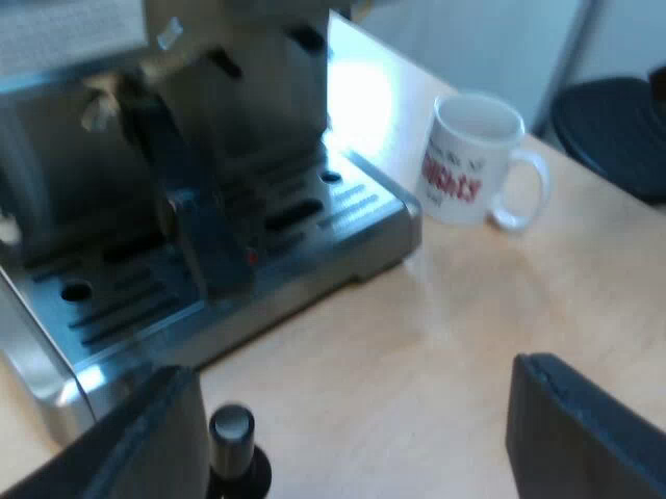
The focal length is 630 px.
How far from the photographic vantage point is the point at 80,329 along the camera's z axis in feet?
1.257

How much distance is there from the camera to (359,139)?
66.8 centimetres

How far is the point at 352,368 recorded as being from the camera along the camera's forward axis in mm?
460

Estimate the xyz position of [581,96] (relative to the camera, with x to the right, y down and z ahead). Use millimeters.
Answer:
(416, -294, 1105)

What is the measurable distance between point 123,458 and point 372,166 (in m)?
0.477

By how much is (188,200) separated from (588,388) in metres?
0.205

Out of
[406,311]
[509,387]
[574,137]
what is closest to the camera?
[509,387]

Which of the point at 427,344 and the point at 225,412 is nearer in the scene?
the point at 225,412

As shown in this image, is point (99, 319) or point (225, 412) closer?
point (225, 412)

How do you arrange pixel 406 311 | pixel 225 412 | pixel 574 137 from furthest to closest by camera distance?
pixel 574 137 → pixel 406 311 → pixel 225 412

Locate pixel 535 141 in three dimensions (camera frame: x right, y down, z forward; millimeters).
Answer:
(218, -139, 713)

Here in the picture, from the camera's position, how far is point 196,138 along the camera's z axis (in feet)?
1.552

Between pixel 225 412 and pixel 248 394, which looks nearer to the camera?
pixel 225 412

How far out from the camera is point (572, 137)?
39.62 inches

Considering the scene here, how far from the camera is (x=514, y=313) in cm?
52.2

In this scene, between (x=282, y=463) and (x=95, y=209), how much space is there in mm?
216

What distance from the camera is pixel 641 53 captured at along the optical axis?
1.122m

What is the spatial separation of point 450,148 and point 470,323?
151 mm

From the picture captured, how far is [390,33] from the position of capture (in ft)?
4.659

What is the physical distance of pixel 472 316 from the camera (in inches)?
20.18

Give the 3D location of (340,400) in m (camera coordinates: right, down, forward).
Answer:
(0.000, 0.094, 0.439)

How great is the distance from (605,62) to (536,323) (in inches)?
33.28

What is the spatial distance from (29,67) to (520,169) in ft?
1.718
